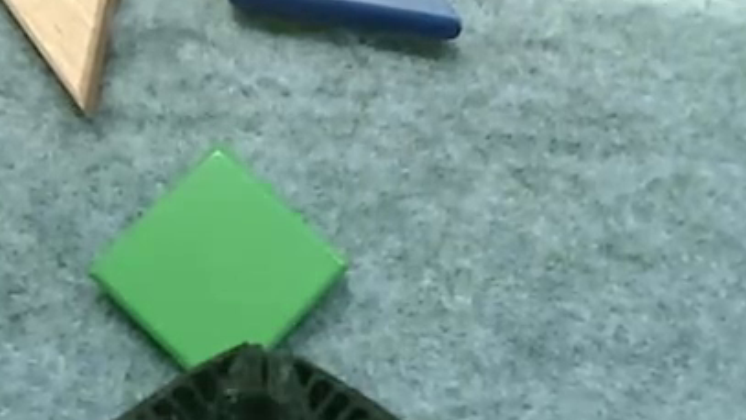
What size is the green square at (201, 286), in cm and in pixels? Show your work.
Physical size ≈ 3.5 cm
Edge pixels: (152, 336), (285, 203)
Size in pixels = √((285 - 152)² + (336 - 203)²) = 188 px
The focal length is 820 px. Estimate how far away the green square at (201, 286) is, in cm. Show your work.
Depth = focal length × physical size / size in pixels = 820 × 3.5 / 188 = 15.3 cm
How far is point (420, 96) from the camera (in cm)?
17.4
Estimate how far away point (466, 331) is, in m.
0.167
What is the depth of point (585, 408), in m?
0.166
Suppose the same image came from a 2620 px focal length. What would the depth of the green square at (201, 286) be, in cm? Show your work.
Depth = focal length × physical size / size in pixels = 2620 × 3.5 / 188 = 48.8 cm
